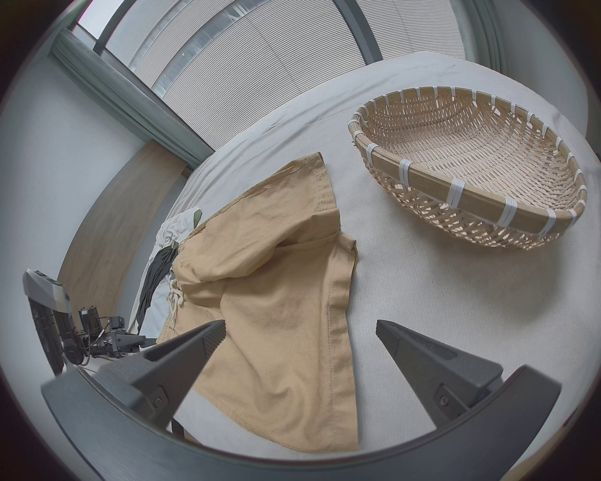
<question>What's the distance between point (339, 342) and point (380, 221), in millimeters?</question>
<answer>133 mm</answer>
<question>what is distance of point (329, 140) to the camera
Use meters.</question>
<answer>0.313 m</answer>
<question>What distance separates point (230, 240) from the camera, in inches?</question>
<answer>10.1 in</answer>
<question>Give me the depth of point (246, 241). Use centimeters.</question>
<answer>23.3 cm</answer>
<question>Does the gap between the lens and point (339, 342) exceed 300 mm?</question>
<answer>no</answer>
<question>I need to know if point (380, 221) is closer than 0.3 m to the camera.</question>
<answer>yes</answer>
